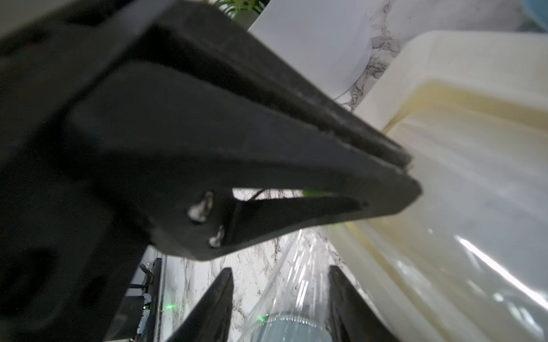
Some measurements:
What's the distance to point (369,294) from the camera position? Round it.
5 inches
Is point (282,286) less than 3.7 inches out from the lens? (yes/no)
no
How much distance lies between point (226,276) and point (374,307), point to point? Round it.
4 inches
Camera-to-point (299,39) range? Round it.
6 inches
